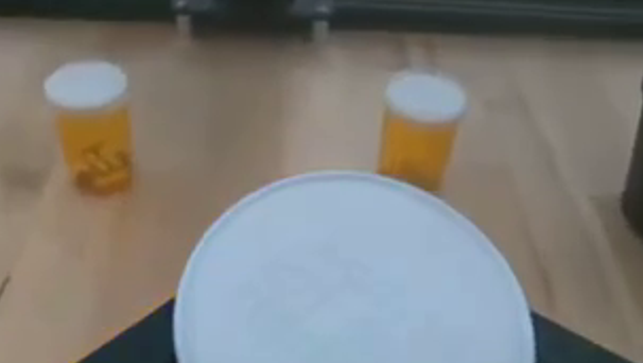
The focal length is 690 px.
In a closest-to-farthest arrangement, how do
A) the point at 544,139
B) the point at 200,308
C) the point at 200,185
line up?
the point at 200,308 < the point at 200,185 < the point at 544,139

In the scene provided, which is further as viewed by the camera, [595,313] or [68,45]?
[68,45]

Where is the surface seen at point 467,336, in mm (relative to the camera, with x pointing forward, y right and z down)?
(89, 19, 20)

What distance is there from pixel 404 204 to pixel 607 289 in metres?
0.320

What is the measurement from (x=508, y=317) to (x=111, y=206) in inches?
13.51

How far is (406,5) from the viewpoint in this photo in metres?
0.575

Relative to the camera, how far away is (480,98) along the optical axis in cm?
51.4

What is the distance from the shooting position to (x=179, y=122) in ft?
1.531

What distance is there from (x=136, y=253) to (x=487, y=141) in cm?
24.5

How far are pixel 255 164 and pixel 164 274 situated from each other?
0.346 ft

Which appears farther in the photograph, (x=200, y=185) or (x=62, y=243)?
(x=200, y=185)

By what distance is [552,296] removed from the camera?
0.374 m

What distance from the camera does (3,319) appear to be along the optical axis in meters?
0.333

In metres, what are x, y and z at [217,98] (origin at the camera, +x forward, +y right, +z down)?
(0.492, -0.075, -0.058)

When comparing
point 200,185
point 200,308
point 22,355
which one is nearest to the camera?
point 200,308

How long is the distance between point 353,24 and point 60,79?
0.270 m

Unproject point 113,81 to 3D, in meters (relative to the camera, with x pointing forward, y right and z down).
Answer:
(0.379, -0.116, -0.055)

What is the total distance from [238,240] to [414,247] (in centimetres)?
2.4

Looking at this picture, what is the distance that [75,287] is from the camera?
0.352 meters

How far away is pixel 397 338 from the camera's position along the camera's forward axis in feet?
0.288

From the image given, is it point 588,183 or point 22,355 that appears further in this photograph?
point 588,183

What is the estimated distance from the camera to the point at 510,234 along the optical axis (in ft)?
1.336

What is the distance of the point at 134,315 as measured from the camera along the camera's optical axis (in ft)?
1.123
